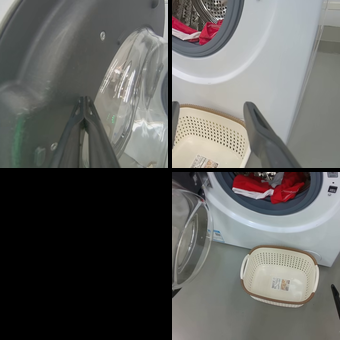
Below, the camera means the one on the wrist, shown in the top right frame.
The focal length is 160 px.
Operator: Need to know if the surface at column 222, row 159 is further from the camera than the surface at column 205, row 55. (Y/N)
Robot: Y
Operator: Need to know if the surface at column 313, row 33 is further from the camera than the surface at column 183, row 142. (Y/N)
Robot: N
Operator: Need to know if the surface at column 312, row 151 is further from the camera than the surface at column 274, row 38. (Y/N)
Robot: Y
